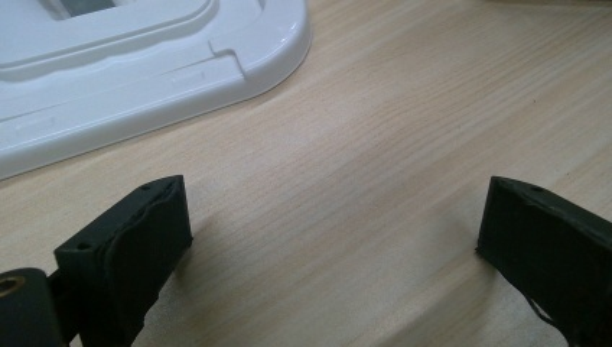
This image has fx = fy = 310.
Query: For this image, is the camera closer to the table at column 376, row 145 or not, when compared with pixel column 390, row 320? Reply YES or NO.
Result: NO
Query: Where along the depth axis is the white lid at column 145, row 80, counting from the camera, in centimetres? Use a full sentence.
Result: The white lid at column 145, row 80 appears at a camera distance of 11.6 cm.
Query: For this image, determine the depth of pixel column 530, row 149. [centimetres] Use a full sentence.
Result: Pixel column 530, row 149 appears at a camera distance of 11.2 cm.
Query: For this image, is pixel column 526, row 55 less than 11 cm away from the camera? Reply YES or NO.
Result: NO
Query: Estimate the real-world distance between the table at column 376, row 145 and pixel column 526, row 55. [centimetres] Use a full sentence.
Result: The table at column 376, row 145 and pixel column 526, row 55 are 8.3 cm apart.
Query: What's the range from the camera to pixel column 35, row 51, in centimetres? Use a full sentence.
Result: Pixel column 35, row 51 appears at a camera distance of 11.8 cm.
